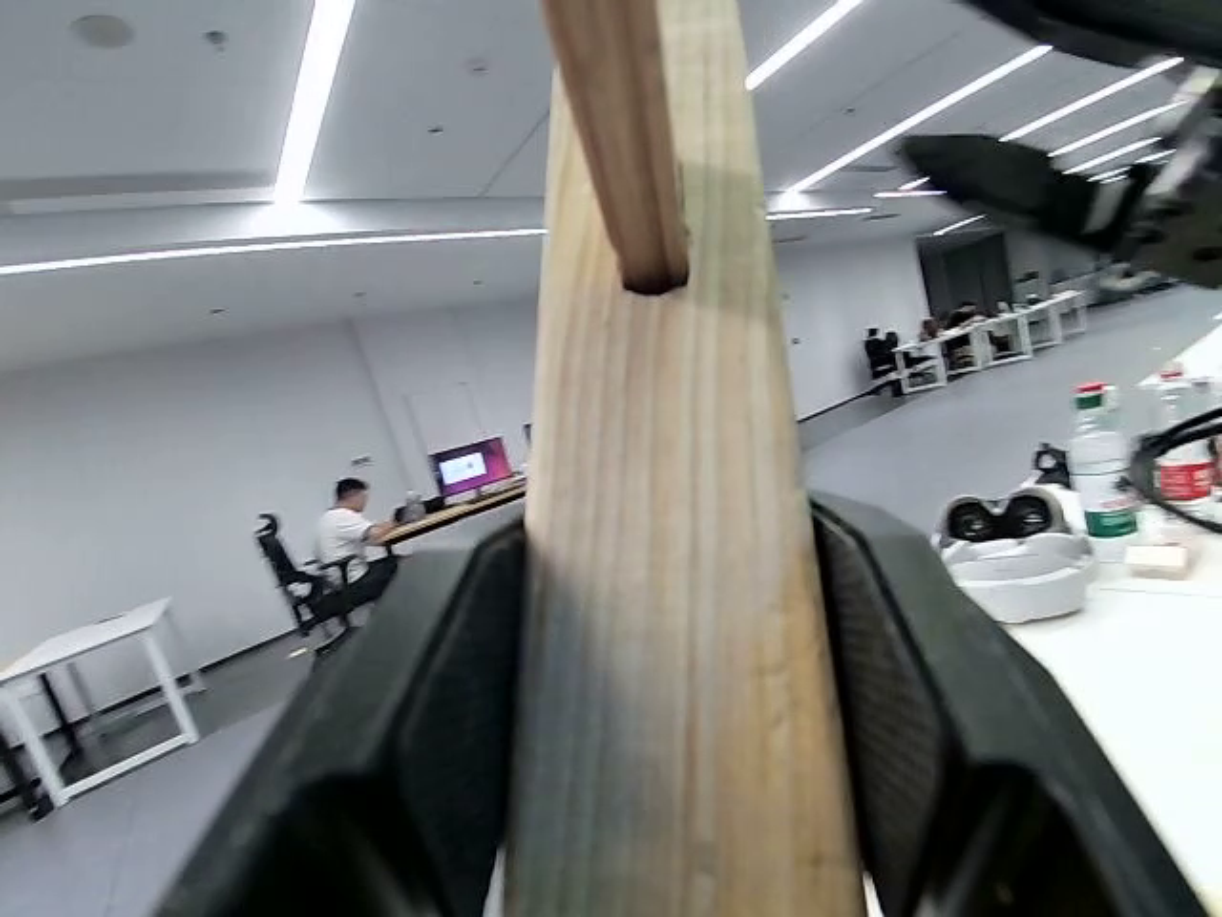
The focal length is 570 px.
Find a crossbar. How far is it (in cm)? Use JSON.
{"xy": [623, 117], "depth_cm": 6.8}
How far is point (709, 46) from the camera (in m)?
0.12
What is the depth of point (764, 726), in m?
0.07
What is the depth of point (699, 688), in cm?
7.1
